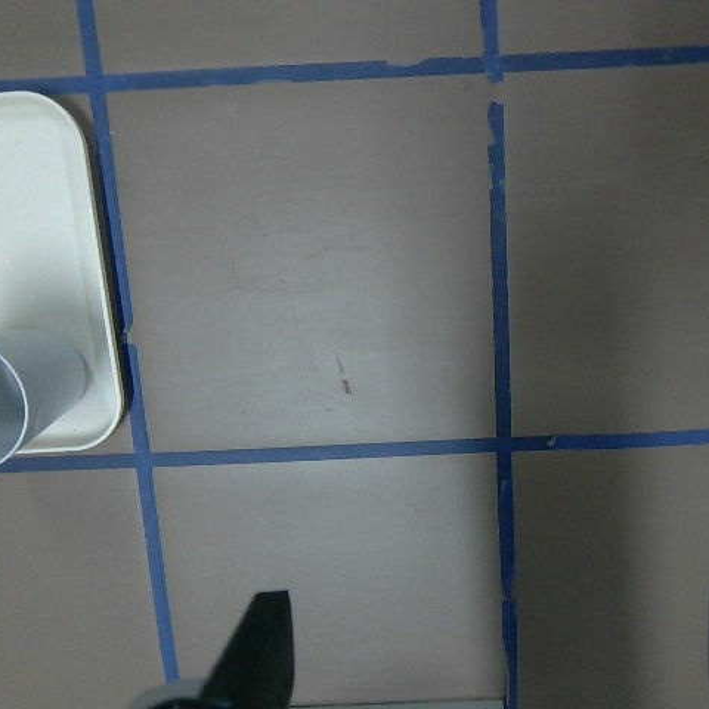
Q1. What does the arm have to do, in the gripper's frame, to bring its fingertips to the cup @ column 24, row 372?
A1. 241 mm left, 25 mm up, 211 mm forward.

